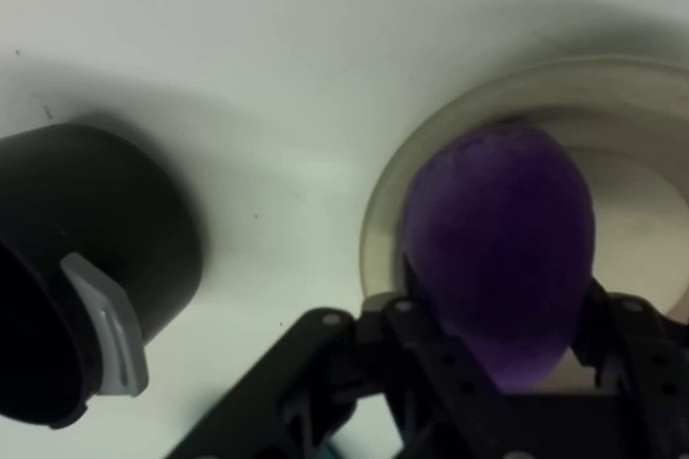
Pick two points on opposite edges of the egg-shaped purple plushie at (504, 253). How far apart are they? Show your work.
True size ≈ 5.3 cm
Edge pixels: (432, 303), (590, 196)
Size in pixels = √((590 − 432)² + (303 − 196)²) = 191 px
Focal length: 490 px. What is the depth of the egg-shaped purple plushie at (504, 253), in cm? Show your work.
Depth = focal length × true size ÷ size in pixels = 490 × 5.3 ÷ 191 = 13.6 cm
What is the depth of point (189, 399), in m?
0.319
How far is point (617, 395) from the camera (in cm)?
9.8
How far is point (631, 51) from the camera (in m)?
0.164
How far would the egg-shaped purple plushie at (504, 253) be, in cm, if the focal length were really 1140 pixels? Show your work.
Depth = focal length × true size ÷ size in pixels = 1140 × 5.3 ÷ 191 = 31.6 cm
